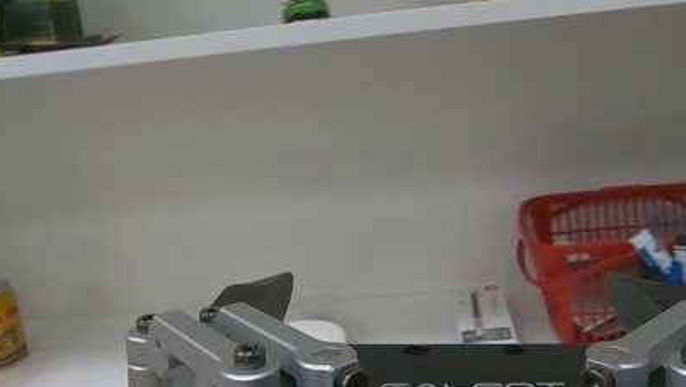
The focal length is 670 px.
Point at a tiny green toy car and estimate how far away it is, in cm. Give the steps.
Position in the image: (305, 7)
Endpoints: (284, 10), (326, 5)
Size in pixels = √((326 - 284)² + (10 - 5)²) = 42 px
True size ≈ 3.8 cm
Distance from the camera = focal length × true size / size in pixels = 670 × 3.8 / 42 = 60.6 cm
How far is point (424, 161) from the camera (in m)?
0.81
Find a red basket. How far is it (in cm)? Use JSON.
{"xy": [589, 217], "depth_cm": 79.1}
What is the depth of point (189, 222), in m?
0.85
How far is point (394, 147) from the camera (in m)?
0.81
